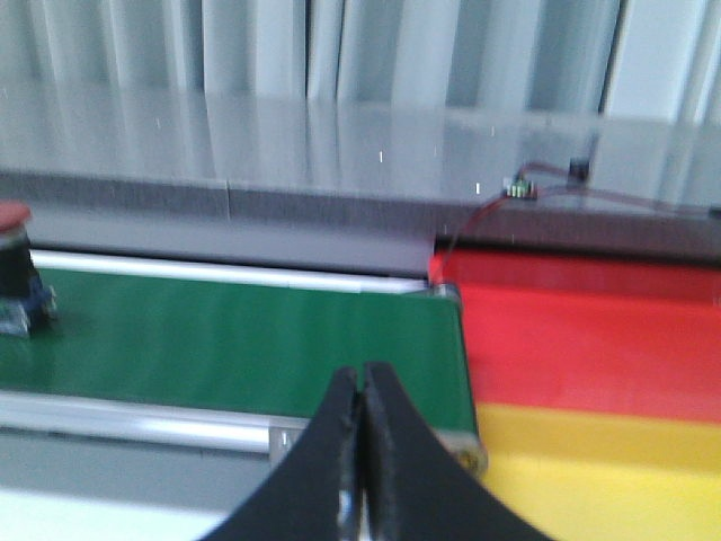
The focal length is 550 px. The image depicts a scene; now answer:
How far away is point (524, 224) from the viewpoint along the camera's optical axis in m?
0.552

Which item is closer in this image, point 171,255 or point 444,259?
point 444,259

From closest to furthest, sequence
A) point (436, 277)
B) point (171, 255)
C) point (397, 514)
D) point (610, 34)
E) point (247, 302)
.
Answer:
1. point (397, 514)
2. point (247, 302)
3. point (436, 277)
4. point (171, 255)
5. point (610, 34)

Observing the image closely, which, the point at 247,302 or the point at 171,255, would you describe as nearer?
the point at 247,302

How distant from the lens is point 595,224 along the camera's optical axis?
0.542 meters

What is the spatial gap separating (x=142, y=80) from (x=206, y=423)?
1.096 meters

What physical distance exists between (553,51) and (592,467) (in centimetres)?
95.7

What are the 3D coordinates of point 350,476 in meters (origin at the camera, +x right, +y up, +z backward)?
(-0.001, -0.029, -0.075)

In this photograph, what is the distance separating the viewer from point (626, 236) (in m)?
0.543

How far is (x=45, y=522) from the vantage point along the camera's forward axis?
313mm

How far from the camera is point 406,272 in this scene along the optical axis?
1.994 feet

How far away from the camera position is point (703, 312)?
1.816 feet

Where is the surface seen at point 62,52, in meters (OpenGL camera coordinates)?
(-0.625, 0.437, -1.191)

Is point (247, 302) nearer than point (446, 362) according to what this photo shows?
No

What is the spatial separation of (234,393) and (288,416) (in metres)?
0.036

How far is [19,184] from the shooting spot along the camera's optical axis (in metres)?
0.600

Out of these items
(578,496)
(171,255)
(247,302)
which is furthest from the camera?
(171,255)

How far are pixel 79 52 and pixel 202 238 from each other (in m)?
0.842

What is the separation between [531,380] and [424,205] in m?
0.204

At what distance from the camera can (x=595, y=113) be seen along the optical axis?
111.1 cm

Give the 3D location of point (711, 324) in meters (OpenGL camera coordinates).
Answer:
(0.339, -0.063, -0.536)

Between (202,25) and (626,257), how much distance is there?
37.72 inches

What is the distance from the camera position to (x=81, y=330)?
14.23 inches
